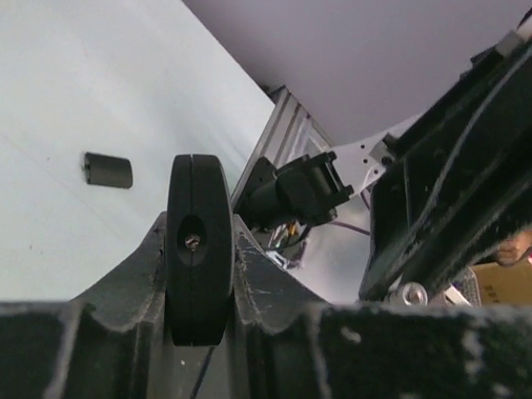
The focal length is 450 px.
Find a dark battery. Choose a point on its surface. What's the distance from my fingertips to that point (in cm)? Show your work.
Where the fingertips would meet: pixel (203, 223), depth ≈ 14.9 cm
Dark battery: pixel (107, 170), depth ≈ 51.9 cm
Forward = object depth - fingertip depth = 51.9 - 14.9 = 37.0 cm
Right of the fingertips ≈ -11.4 cm
Down from the fingertips ≈ -1.3 cm
Straight-line distance = √(forward² + right² + down²) = √(37.0² + (-11.4)² + (-1.3)²) = 38.7 cm
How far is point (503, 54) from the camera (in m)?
0.19
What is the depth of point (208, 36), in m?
0.79
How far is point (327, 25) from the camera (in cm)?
76.7
